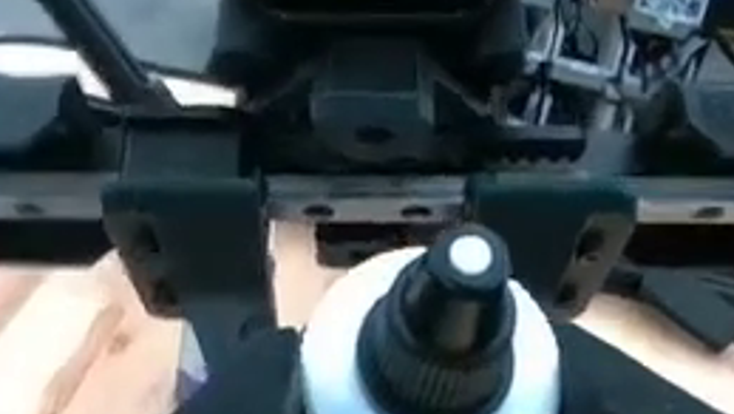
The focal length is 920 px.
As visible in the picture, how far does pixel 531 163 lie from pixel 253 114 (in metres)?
0.054

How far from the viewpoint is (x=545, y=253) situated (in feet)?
0.565

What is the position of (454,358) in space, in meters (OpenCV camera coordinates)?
(0.008, 0.013, 0.081)

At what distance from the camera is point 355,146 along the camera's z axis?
0.171 meters

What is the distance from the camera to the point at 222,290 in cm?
17.0

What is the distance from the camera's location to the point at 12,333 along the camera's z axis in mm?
413

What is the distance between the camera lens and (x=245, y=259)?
16.6 cm

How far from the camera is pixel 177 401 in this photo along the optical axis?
0.391 m

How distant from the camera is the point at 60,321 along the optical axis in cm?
42.6

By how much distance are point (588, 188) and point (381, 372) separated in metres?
0.091

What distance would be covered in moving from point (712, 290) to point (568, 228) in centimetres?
40.1

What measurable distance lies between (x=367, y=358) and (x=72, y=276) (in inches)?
15.79

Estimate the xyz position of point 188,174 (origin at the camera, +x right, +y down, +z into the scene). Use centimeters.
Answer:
(-3.2, -0.6, 16.2)

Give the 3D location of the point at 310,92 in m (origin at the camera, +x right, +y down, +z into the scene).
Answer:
(-0.011, -0.021, 0.169)

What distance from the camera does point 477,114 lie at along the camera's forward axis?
0.572 feet

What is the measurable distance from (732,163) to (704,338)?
35.3cm

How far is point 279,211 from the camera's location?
0.588ft
